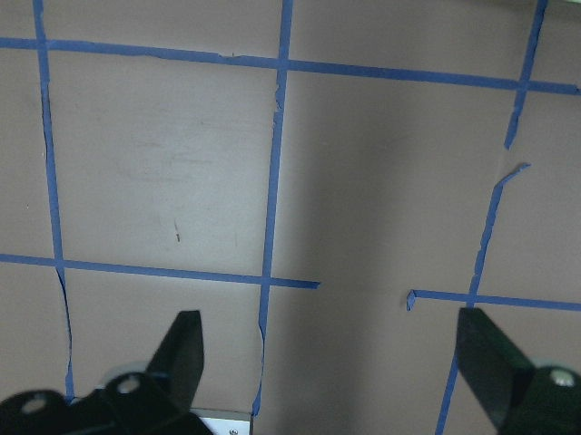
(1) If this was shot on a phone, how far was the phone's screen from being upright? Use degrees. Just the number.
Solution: 71
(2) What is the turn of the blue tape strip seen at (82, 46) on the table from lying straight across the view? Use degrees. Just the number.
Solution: 5
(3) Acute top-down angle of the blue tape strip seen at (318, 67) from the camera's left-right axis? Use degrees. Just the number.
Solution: 4
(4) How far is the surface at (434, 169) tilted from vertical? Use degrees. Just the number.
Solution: 90
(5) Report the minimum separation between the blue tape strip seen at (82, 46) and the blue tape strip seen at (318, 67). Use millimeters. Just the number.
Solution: 11
